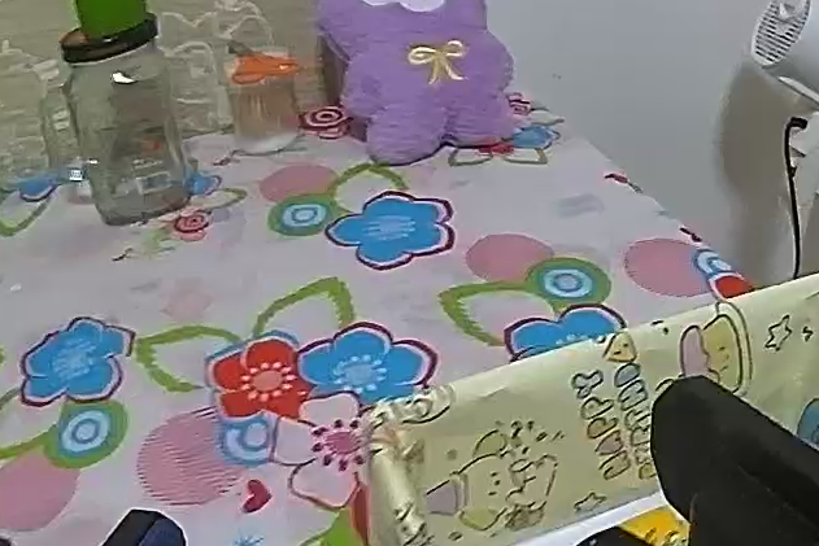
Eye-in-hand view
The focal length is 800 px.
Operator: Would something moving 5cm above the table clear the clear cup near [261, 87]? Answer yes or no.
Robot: No.
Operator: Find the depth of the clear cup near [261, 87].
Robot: Around 58.5cm.
